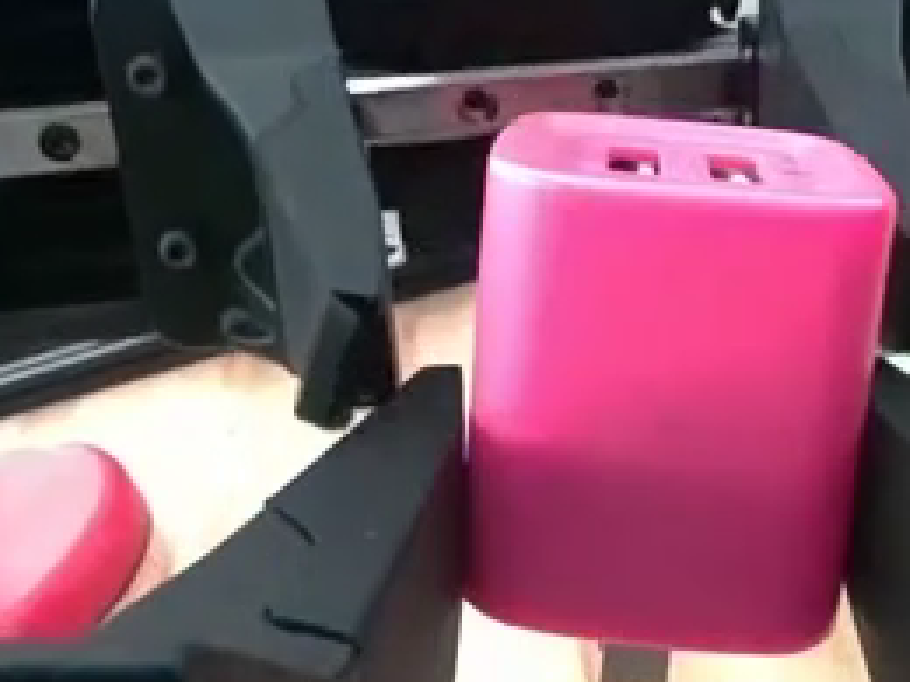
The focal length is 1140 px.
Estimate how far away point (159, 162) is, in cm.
14.3
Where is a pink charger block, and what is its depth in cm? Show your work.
Location: (677, 379)
Endpoints: (643, 649), (698, 123)
Size in the image = √((698 − 643)² + (649 − 123)²) = 529 px
Physical size ≈ 4.4 cm
Depth = focal length × physical size ÷ size in the image = 1140 × 4.4 ÷ 529 = 9.5 cm
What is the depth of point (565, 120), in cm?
10.0
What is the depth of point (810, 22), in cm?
13.3
